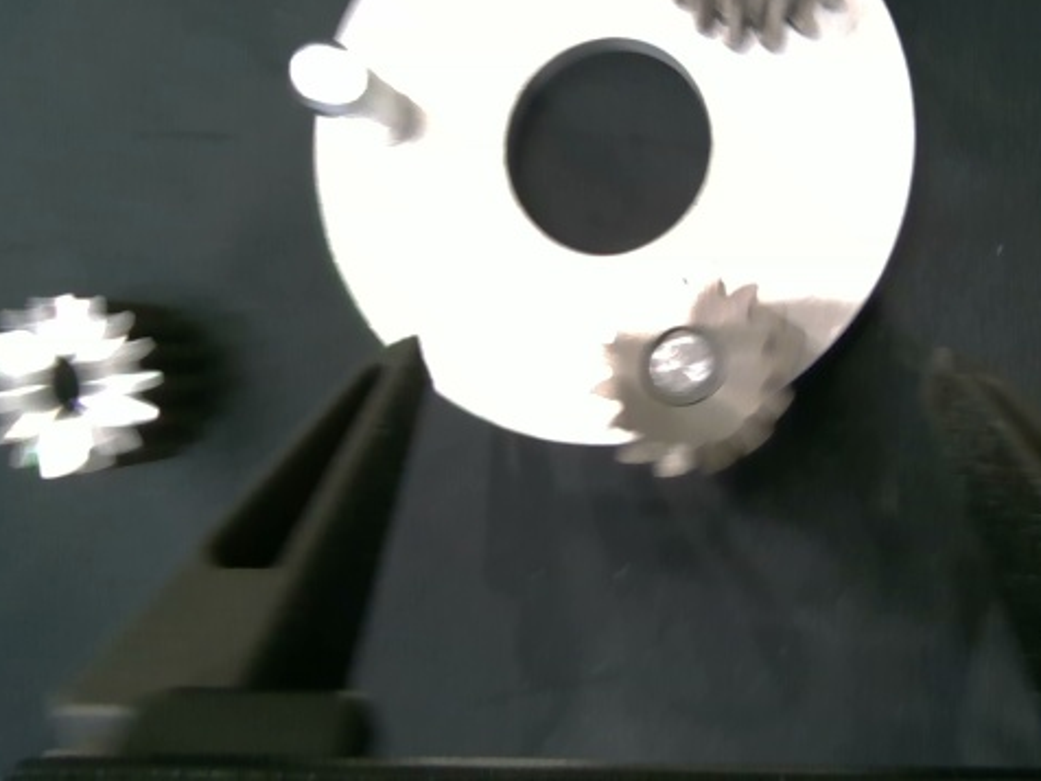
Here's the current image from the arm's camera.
Viewed upside down, would the pin look lower in the photo than the white disc?
no
Sweeping upward from the bottom border of the picture, would the pin be reached after the white disc?
no
